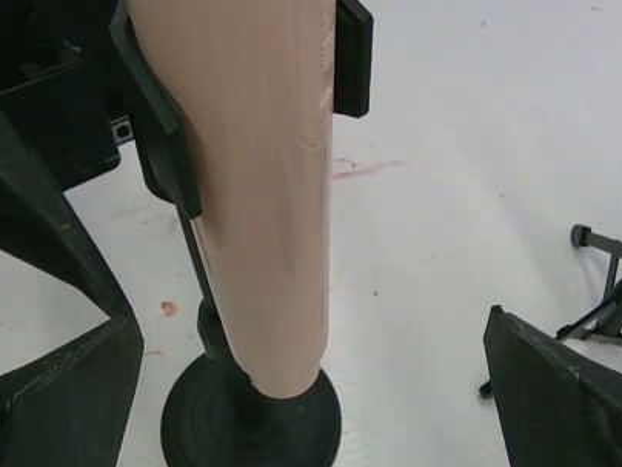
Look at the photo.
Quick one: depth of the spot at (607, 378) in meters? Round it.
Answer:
Approx. 0.10 m.
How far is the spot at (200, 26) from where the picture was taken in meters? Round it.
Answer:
Approx. 0.09 m.
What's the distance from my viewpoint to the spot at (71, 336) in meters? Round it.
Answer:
Approx. 0.41 m.
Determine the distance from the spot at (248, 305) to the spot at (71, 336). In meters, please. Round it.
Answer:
Approx. 0.30 m.
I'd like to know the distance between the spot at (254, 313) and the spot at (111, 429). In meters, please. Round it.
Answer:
Approx. 0.04 m.
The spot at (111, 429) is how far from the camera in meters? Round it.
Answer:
Approx. 0.13 m.
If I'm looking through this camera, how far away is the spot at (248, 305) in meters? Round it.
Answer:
Approx. 0.15 m.
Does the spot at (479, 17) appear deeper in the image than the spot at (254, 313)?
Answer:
Yep.
